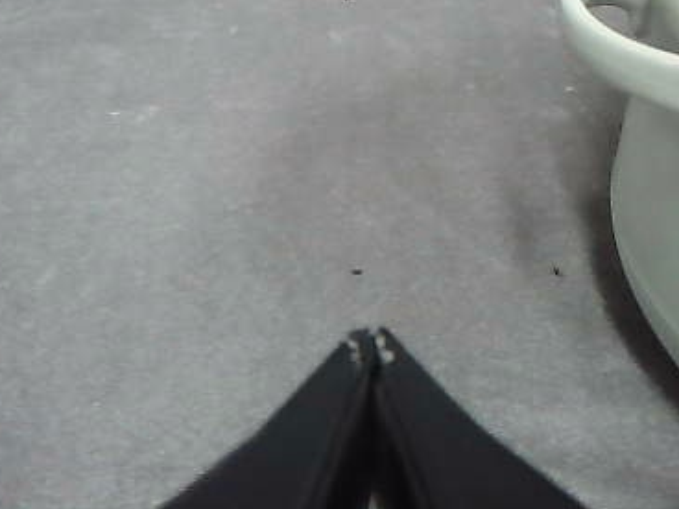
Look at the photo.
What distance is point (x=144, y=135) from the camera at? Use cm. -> 39.3 centimeters
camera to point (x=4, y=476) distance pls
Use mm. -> 256 millimeters
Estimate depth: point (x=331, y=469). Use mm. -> 90 millimeters
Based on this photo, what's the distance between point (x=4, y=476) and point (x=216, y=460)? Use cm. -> 6.2 centimeters
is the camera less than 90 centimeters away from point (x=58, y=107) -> yes
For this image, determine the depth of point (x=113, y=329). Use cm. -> 29.8 centimeters
